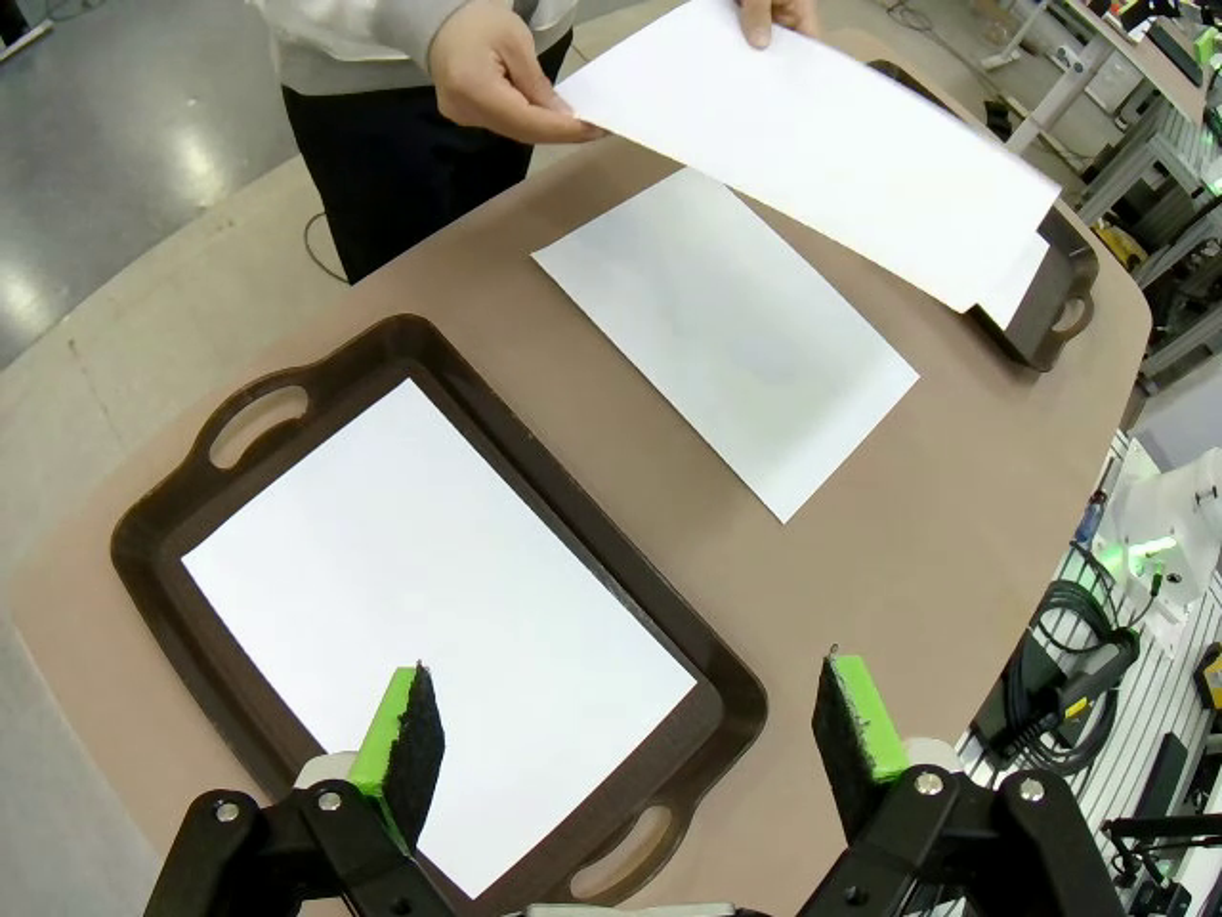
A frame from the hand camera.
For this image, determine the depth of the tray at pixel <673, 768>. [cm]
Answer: Looks like 42.8 cm.
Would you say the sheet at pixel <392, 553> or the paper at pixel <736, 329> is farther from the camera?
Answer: Looks like the paper.
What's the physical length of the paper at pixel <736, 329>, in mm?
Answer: Estimated 291 mm.
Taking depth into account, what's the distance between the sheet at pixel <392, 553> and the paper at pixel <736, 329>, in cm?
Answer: ~32.7 cm
